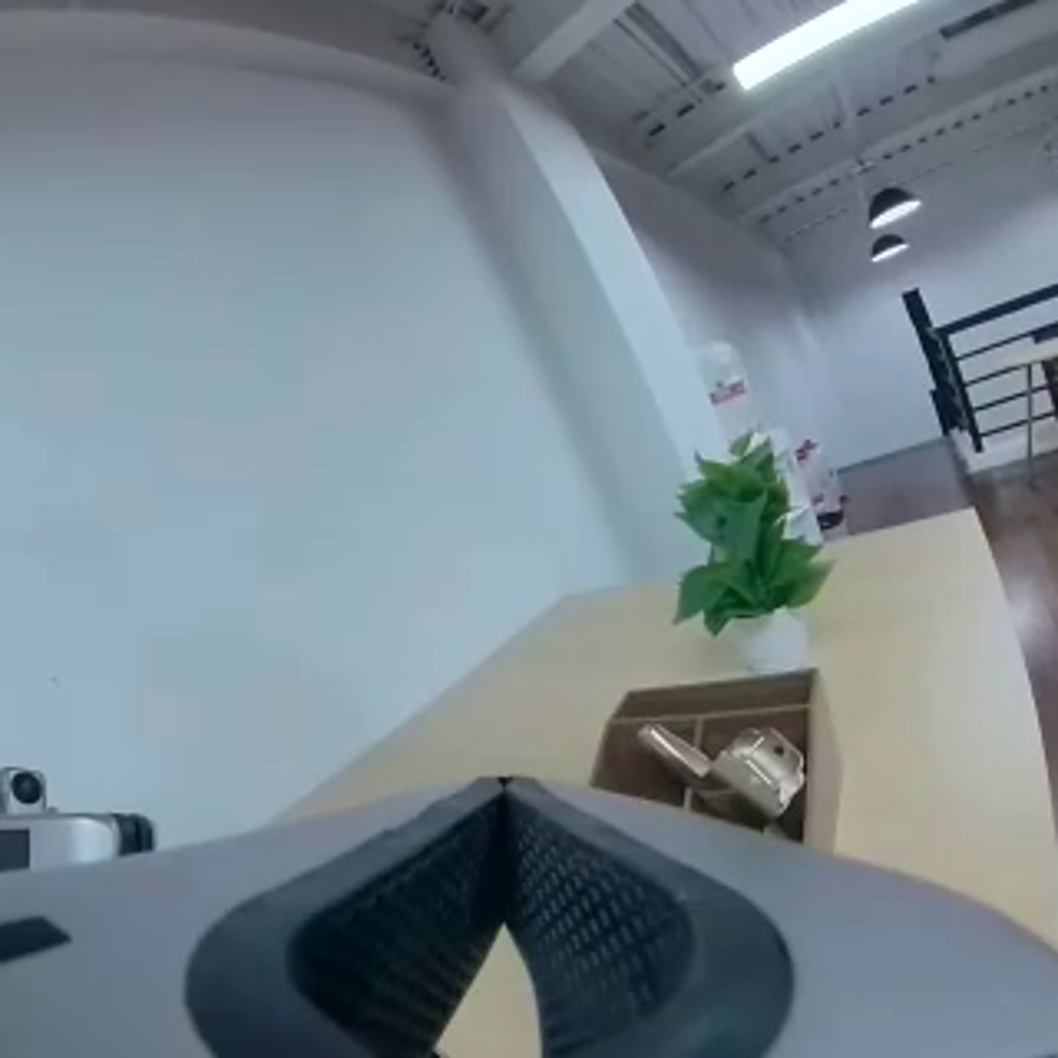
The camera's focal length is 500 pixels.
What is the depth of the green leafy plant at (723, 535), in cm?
57.0
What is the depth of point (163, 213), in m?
0.741
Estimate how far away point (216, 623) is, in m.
0.736
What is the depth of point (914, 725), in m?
0.413
